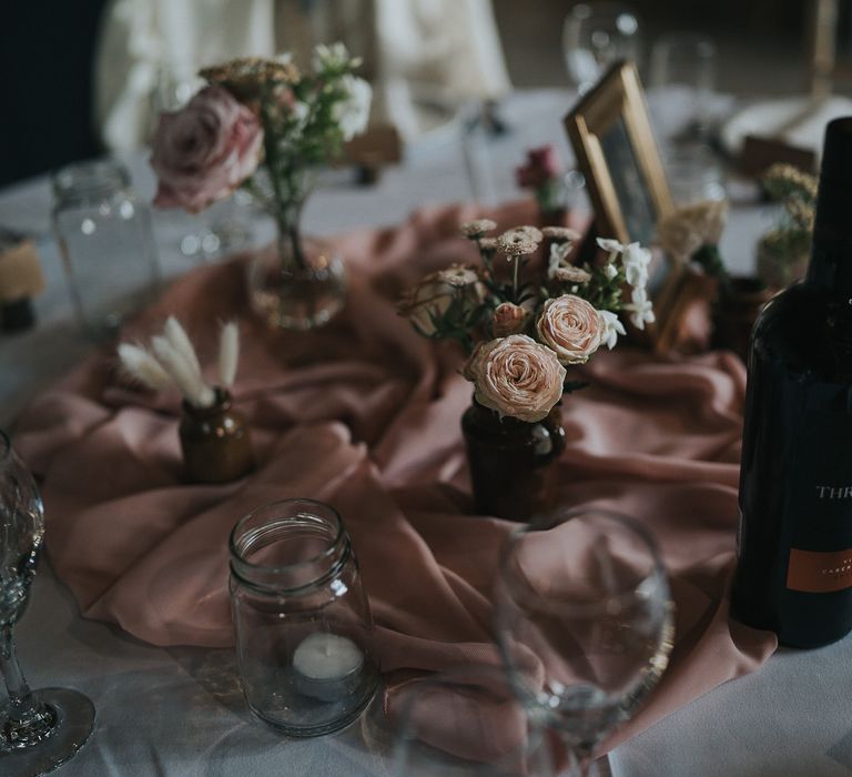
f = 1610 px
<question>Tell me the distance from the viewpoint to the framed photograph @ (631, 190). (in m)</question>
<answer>Estimated at 1.197 metres.</answer>
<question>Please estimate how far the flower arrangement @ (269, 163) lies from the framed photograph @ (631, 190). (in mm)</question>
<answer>About 269 millimetres, straight-line.</answer>
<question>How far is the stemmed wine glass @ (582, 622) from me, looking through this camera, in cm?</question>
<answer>Roughly 80.9 centimetres.</answer>
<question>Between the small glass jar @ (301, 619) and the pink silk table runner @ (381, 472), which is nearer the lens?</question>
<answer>The small glass jar, I think.</answer>
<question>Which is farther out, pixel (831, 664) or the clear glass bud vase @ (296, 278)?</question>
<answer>The clear glass bud vase @ (296, 278).</answer>
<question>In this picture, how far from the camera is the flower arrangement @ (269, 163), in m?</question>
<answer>The flower arrangement @ (269, 163) sits about 1.188 metres away.</answer>
